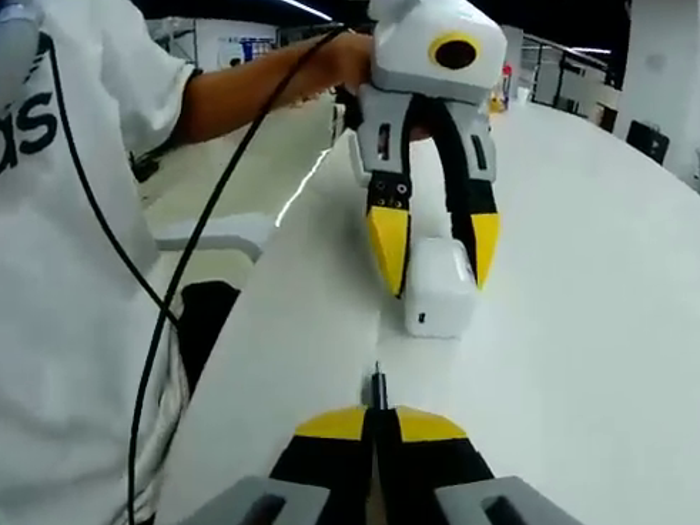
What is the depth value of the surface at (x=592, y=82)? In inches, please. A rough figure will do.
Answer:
154 inches
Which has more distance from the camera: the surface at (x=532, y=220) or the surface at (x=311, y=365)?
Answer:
The surface at (x=532, y=220)
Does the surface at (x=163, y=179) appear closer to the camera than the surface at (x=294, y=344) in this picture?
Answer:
No
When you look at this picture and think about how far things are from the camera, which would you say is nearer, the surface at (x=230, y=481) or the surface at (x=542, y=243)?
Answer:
The surface at (x=230, y=481)
